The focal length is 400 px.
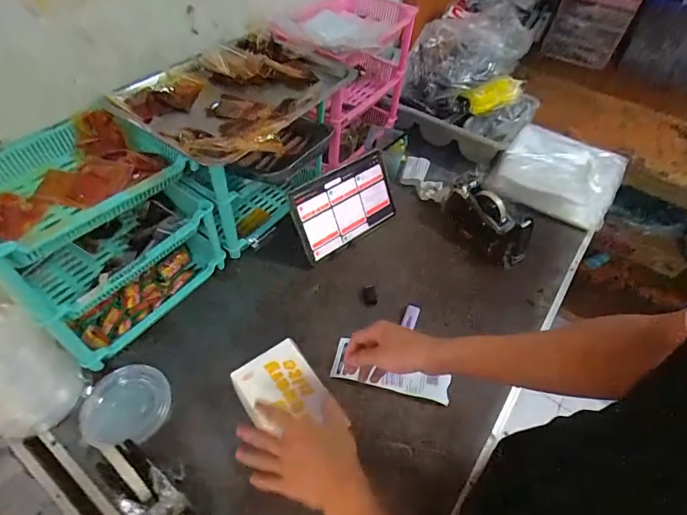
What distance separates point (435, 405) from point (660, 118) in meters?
1.081

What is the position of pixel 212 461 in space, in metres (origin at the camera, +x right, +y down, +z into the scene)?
(-0.210, 0.327, 0.647)

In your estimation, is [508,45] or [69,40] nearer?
[69,40]

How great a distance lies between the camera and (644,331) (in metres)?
0.424

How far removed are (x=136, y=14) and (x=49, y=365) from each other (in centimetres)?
57.5

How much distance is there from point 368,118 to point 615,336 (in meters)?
0.838

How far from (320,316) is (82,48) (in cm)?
58.8

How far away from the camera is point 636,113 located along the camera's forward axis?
1.133 metres

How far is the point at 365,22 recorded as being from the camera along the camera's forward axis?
92.3 cm

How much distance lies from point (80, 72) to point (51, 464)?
58.9 centimetres

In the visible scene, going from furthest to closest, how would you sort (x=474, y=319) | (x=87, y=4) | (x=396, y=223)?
(x=396, y=223) → (x=474, y=319) → (x=87, y=4)

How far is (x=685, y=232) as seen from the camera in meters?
1.472

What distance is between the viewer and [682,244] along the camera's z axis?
1479 mm

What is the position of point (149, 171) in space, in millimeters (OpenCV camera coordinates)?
(-279, -124, 575)

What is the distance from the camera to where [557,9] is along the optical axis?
1148 mm

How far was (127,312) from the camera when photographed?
73.9cm

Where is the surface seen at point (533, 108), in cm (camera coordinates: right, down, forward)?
(46.3, -36.3, 97.9)

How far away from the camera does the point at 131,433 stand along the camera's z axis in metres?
0.642

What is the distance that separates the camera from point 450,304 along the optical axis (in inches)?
32.94

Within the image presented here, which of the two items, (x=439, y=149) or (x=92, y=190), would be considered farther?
(x=439, y=149)

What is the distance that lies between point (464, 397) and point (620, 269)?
4.095 ft

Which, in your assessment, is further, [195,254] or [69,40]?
[195,254]

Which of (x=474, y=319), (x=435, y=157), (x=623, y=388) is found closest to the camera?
(x=623, y=388)
